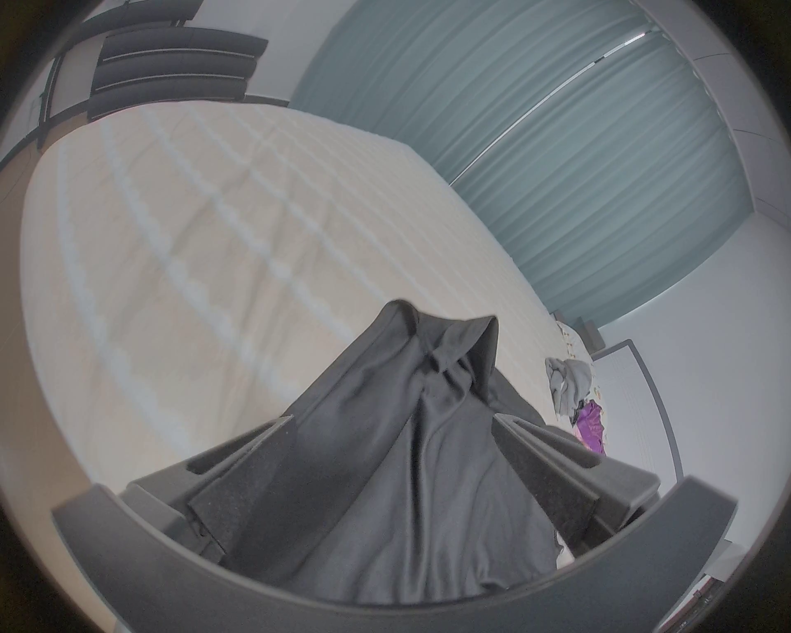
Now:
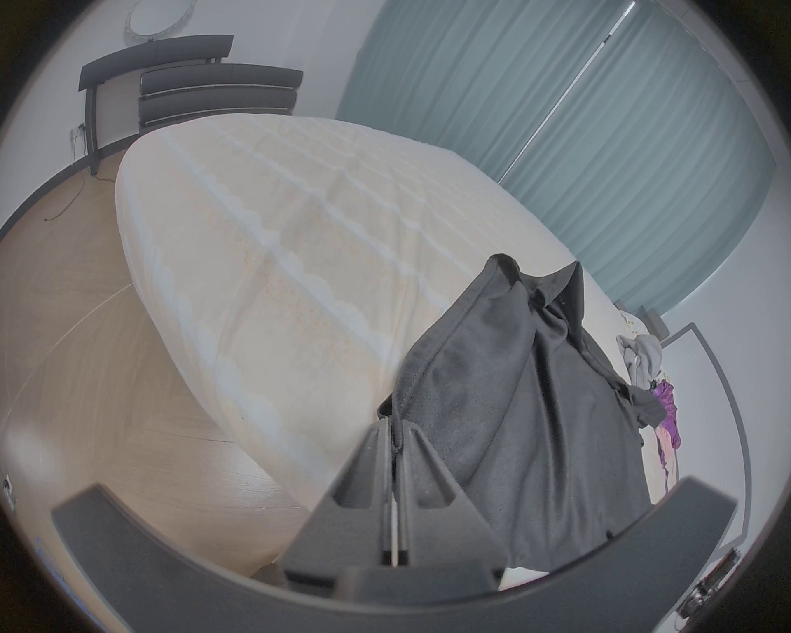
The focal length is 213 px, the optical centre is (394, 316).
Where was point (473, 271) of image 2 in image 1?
[353, 331]
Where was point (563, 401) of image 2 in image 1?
[440, 486]
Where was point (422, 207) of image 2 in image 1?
[313, 237]
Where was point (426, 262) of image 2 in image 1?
[281, 333]
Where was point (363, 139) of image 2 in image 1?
[283, 133]
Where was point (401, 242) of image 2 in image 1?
[253, 306]
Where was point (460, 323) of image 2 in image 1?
[301, 427]
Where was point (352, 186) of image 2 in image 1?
[219, 218]
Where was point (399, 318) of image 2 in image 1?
[224, 427]
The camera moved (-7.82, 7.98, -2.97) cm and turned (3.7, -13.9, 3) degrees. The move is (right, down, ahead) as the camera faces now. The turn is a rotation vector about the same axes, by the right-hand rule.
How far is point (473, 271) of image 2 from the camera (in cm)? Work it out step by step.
Same point in image 1: (353, 331)
Lens distortion: small
Without the rotation = (353, 331) rotated by (-3.7, 13.9, -3) degrees = (406, 345)
Parallax in y = 345 - 271 = 74 px
Pixels from centre = 345 - 316 = 29 px
Depth = (focal length × move down - pixels from centre × move ahead) / parallax = (213 × 7.98 - 29 × (-2.97)) / 74 = (1699.74 - (-86.13)) / 74 = 1785.87 / 74 = 24.1 cm
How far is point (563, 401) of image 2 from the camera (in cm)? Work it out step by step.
Same point in image 1: (440, 486)
Lens distortion: too large to triangulate
Estimated depth ≈ 16.6 cm
